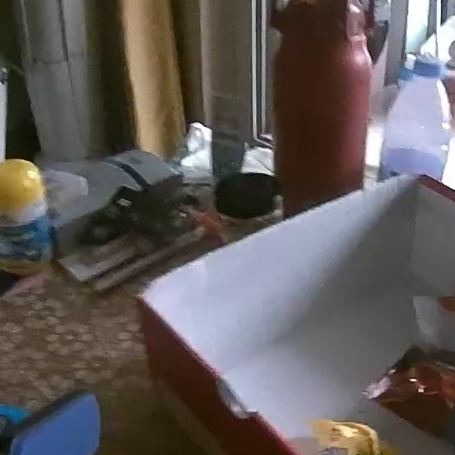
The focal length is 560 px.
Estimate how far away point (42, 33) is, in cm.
144.0
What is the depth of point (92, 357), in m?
0.437
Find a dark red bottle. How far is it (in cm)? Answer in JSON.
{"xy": [321, 79], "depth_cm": 49.3}
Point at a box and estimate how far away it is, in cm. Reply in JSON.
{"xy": [267, 336], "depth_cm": 43.6}
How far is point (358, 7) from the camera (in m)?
0.470
